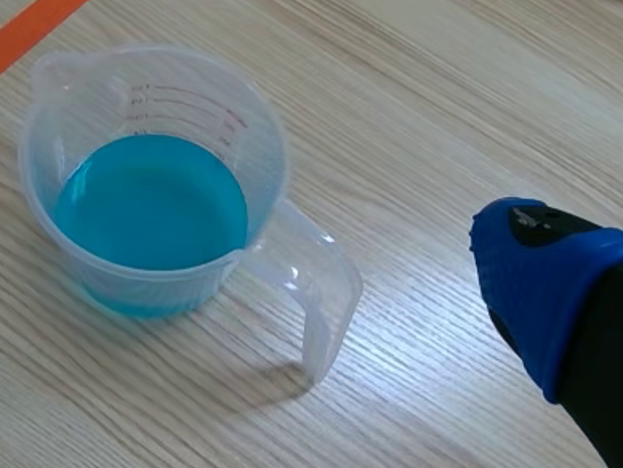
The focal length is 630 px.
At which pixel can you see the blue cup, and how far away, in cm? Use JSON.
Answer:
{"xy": [154, 199], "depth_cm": 27.8}

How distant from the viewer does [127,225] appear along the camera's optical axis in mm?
272

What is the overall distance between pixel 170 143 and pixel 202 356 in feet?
0.31

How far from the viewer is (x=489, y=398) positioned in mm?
303

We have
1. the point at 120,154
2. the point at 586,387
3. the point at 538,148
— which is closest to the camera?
the point at 586,387

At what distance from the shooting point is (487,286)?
111 millimetres

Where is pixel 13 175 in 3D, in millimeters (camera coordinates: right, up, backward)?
(-139, 27, -284)

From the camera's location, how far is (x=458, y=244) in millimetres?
332

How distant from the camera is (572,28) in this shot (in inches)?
16.61

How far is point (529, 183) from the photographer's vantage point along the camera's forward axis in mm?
360

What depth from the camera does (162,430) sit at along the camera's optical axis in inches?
10.25

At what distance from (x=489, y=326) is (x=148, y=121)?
7.52 inches

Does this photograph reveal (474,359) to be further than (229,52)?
No

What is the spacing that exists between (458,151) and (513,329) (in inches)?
10.36

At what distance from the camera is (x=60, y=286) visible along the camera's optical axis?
271 millimetres

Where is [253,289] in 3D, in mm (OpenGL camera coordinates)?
(-27, -26, -294)

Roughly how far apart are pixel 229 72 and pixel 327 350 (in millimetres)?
130

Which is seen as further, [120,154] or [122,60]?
[120,154]
